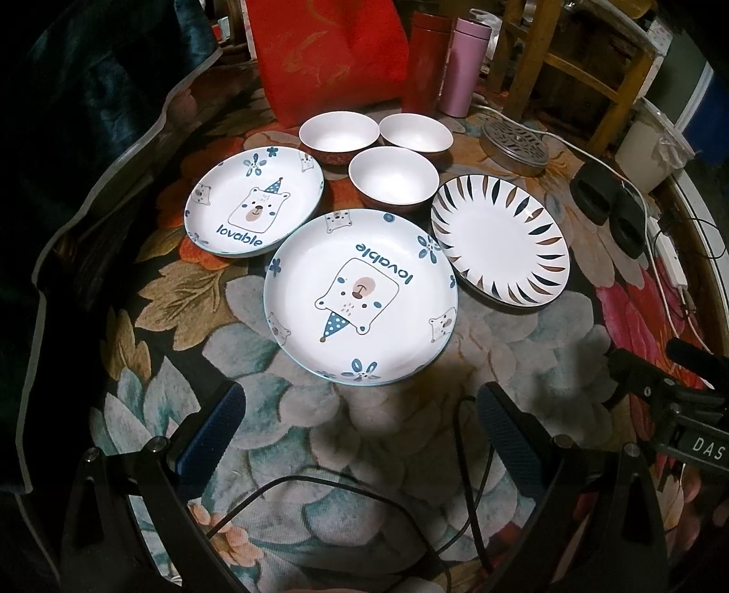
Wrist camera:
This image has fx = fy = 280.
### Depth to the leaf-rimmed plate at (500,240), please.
Approximately 0.330 metres

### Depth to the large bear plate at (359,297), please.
Approximately 0.286 metres

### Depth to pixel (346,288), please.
Approximately 0.289 metres

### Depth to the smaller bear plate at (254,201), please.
Approximately 0.333 metres

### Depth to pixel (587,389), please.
Approximately 0.258 metres

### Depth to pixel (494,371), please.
Approximately 0.268 metres

